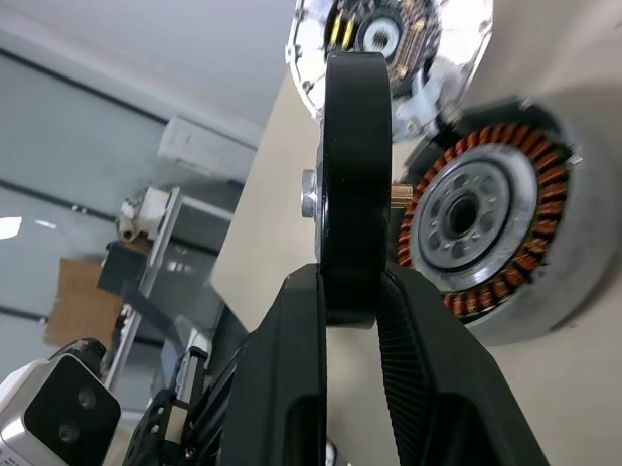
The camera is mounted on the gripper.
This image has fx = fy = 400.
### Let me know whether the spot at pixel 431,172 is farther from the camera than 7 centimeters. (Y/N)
Y

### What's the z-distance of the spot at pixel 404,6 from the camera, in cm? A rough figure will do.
About 17 centimeters from the camera.

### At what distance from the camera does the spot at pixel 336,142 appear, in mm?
Its depth is about 83 millimeters.

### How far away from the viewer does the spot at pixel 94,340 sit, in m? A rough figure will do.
I'd say 0.18 meters.

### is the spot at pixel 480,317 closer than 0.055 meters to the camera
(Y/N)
N

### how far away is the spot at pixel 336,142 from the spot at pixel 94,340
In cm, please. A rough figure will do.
Best guess: 16 centimeters.

